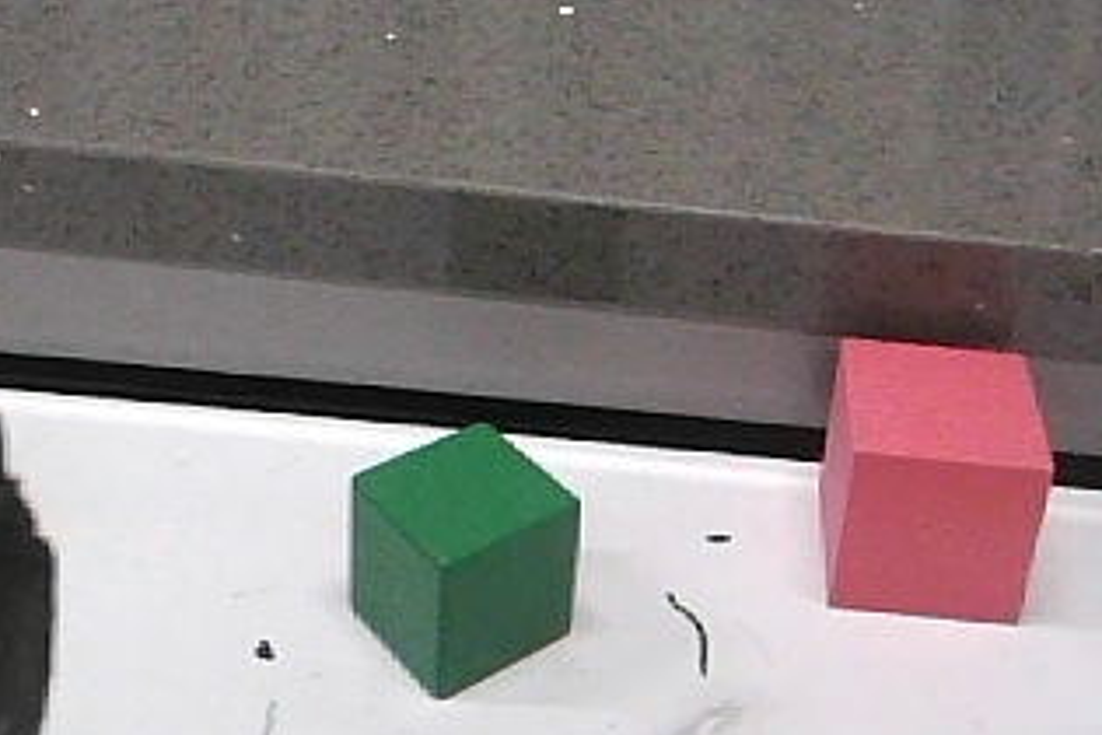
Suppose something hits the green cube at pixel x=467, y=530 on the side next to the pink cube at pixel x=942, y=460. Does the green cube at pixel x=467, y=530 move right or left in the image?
left

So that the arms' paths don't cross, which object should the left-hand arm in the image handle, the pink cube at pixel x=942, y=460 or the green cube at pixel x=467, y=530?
the green cube

